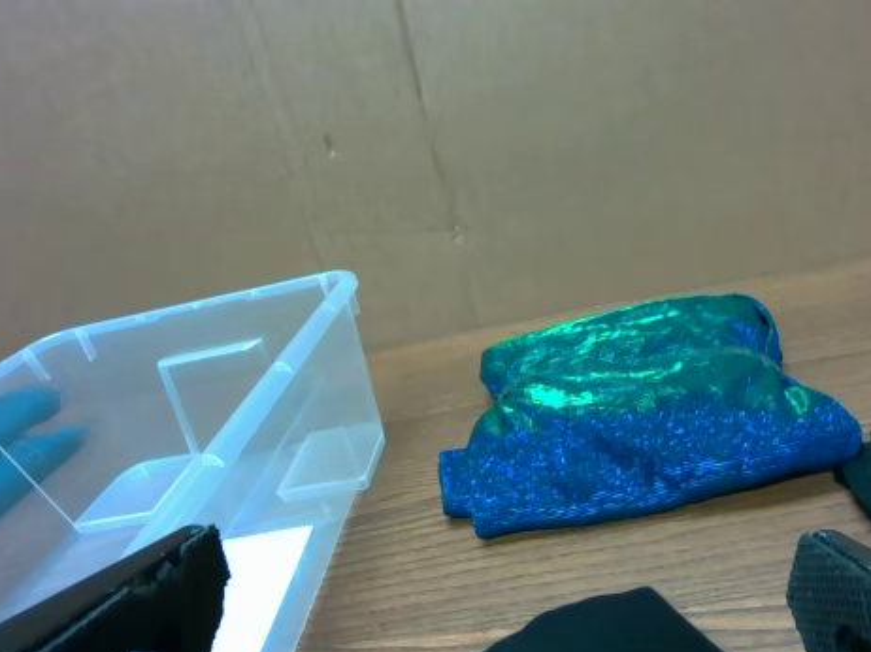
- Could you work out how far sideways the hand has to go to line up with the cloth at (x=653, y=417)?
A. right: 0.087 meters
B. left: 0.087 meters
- A
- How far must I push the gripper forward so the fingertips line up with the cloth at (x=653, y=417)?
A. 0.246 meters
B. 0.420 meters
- A
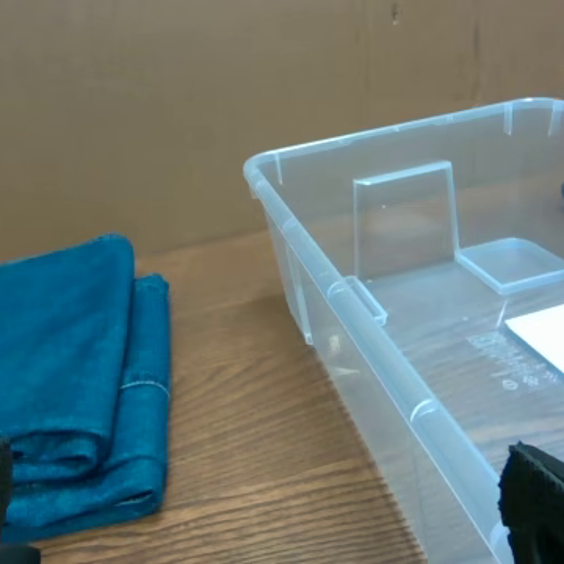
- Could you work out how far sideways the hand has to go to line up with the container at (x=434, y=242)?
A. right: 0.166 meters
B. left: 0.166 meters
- A
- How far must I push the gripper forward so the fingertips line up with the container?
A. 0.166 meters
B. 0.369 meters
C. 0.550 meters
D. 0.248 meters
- B
